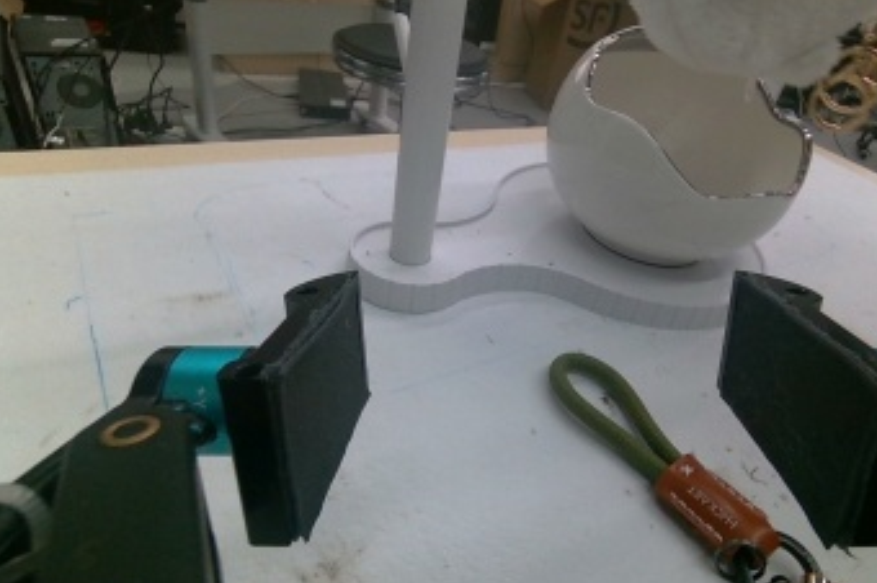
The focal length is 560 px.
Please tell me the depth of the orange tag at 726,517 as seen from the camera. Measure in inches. approximately 7.2 inches
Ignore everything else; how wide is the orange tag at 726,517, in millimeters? approximately 19 millimeters
